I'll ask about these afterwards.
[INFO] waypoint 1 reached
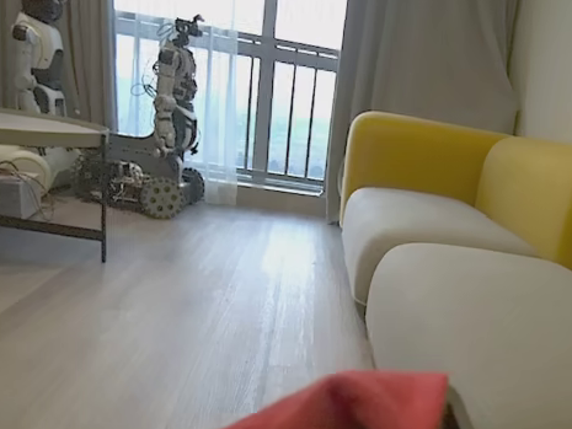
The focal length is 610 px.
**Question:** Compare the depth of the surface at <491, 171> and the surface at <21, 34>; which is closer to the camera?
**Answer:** surface at <491, 171>

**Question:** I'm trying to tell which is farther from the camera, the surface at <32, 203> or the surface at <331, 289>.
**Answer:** surface at <32, 203>

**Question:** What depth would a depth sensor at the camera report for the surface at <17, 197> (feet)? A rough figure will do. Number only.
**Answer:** 9

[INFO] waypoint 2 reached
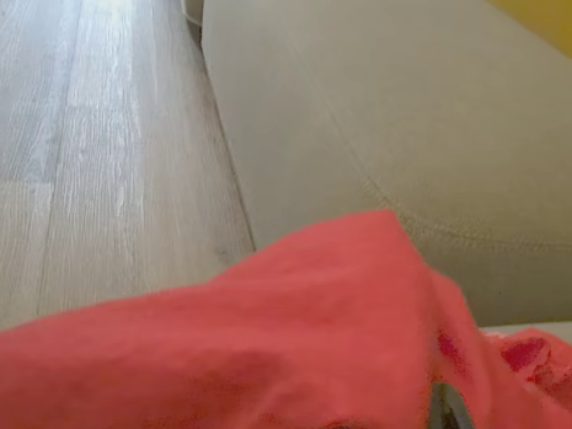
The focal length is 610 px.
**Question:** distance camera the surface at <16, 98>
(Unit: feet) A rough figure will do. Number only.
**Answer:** 4

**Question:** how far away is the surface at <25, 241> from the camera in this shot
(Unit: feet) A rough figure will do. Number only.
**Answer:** 3

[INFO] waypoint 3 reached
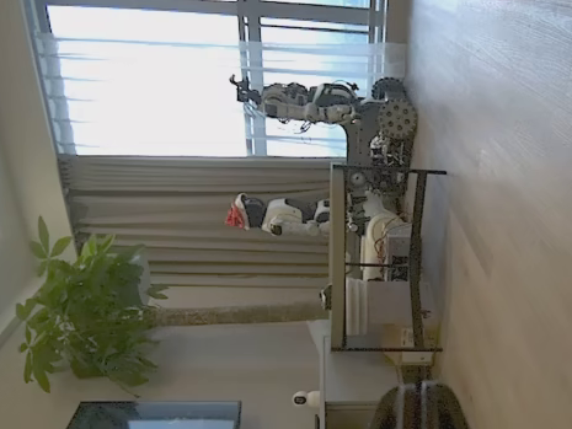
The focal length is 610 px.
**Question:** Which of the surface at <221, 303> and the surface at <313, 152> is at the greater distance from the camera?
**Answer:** surface at <313, 152>

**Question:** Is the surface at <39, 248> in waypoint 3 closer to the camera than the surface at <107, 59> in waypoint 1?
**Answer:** no

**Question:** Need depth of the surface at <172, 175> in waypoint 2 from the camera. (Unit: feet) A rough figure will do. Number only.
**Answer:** 4

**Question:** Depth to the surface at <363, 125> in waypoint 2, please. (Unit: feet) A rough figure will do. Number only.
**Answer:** 2

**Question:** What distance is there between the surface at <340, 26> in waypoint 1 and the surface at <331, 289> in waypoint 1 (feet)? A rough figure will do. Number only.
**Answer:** 7

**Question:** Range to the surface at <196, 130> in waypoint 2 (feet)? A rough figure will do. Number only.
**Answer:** 4

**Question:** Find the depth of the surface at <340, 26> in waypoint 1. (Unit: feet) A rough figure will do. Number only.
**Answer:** 13

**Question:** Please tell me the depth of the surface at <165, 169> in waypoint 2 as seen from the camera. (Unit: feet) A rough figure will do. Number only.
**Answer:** 4

